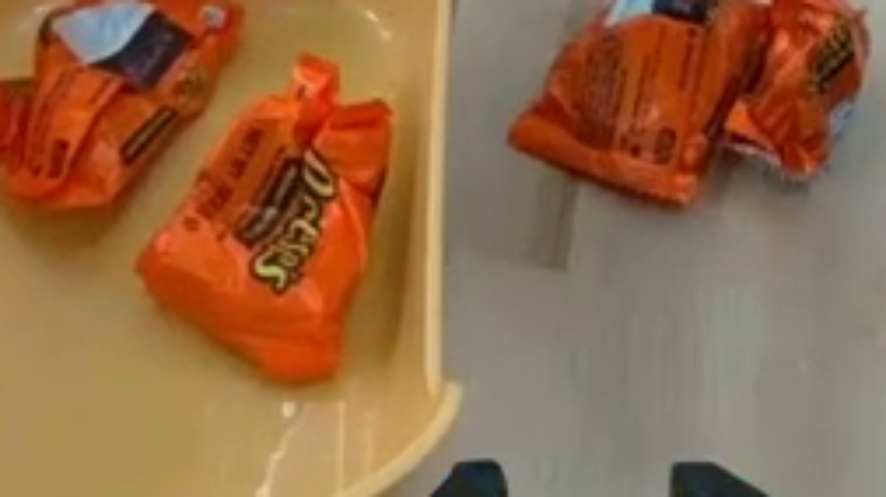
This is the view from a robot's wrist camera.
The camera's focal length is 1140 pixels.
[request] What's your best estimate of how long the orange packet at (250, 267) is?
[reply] 6.8cm
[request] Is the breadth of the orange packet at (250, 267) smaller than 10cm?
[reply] yes
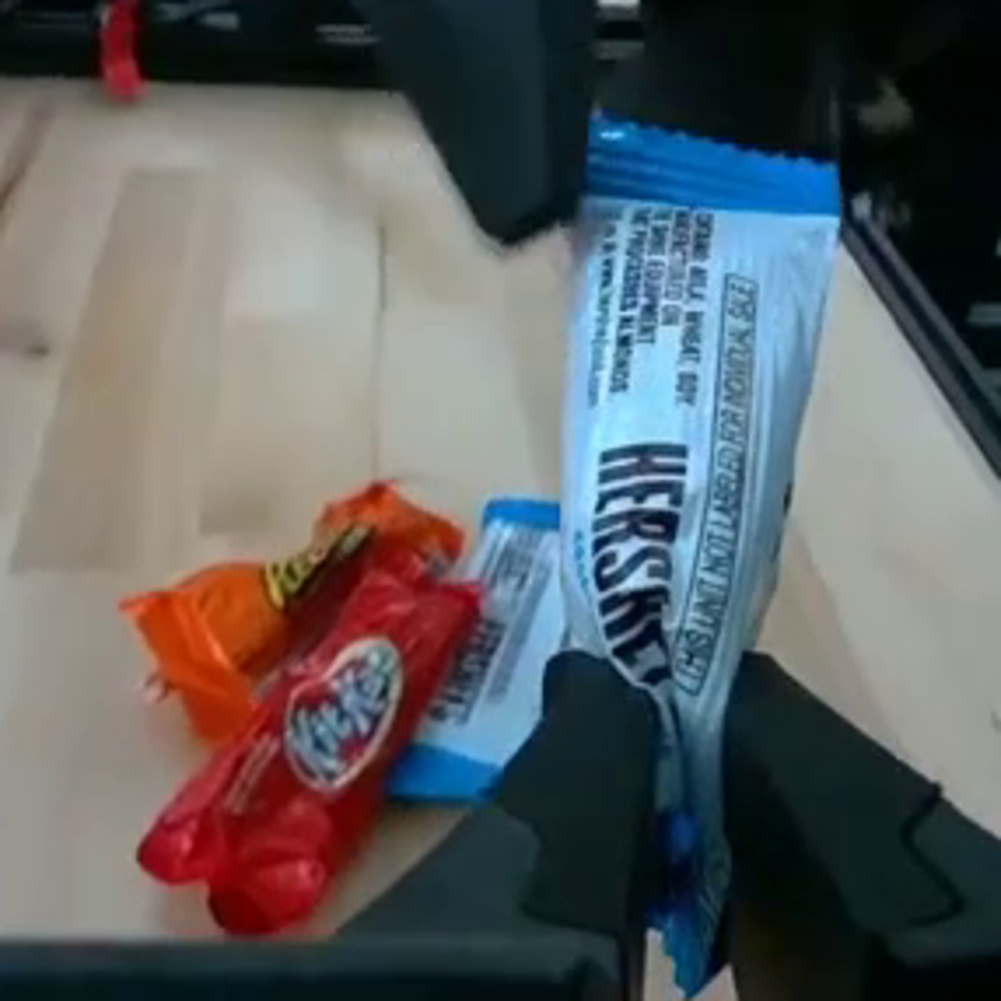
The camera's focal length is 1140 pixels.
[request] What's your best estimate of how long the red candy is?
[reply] 8.4cm
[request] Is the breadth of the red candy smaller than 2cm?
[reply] no
